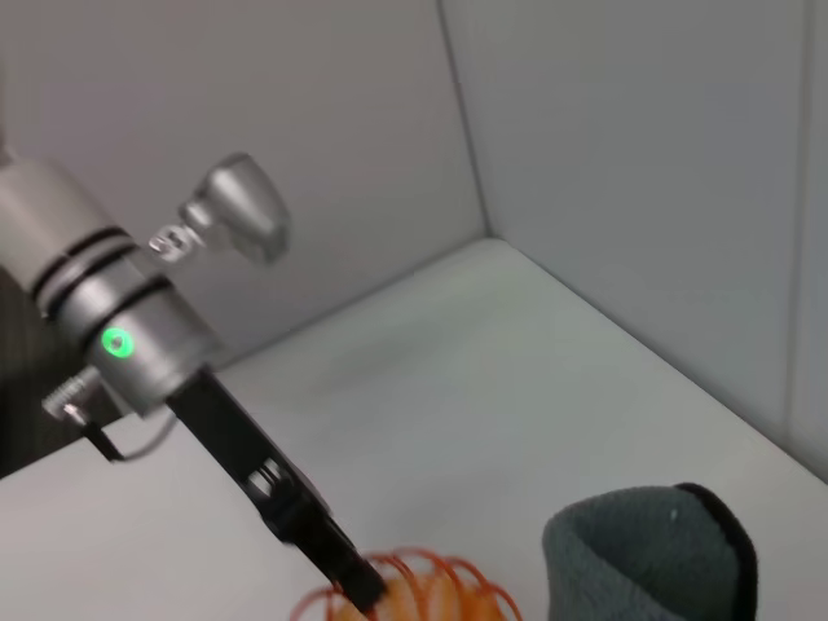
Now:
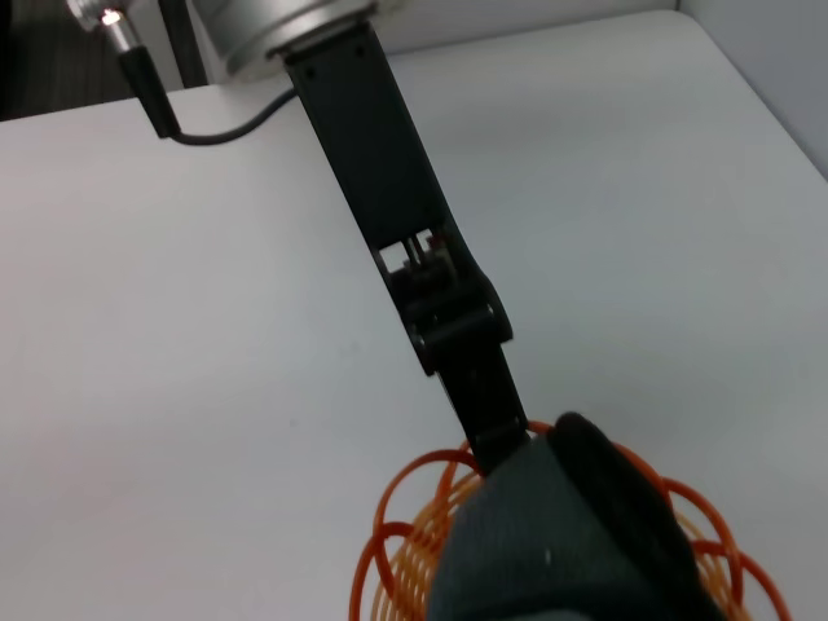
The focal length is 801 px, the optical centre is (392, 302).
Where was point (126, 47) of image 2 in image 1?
[82, 422]
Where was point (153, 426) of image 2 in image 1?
out of view
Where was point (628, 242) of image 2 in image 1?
[478, 422]
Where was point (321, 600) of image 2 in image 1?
out of view
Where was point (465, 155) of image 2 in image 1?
[351, 395]
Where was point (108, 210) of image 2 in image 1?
[98, 519]
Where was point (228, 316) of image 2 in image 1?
[201, 569]
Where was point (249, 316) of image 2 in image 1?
[216, 564]
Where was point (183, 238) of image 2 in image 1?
[157, 522]
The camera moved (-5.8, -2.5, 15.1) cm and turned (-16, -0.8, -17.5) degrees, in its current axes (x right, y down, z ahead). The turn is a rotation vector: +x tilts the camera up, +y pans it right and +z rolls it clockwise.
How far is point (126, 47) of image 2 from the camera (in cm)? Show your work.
Match in image 1: (82, 422)
Lens distortion: small
Without the rotation = (82, 422) rotated by (16, 0.8, 17.5) degrees = (103, 102)
Disparity in y = 102 - 47 = 55 px
Pixels from centre = 102 - 302 = -200 px
Depth = (focal length * move down - pixels from centre * move ahead) / disparity = (801 * (-2.5) - (-200) * 15.1) / 55 = (-2002.5 - (-3020)) / 55 = 1017.5 / 55 = 18.5 cm
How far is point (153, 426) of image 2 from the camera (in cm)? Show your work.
Match in image 1: out of view, so can't triangulate
Depth ~ 36.7 cm
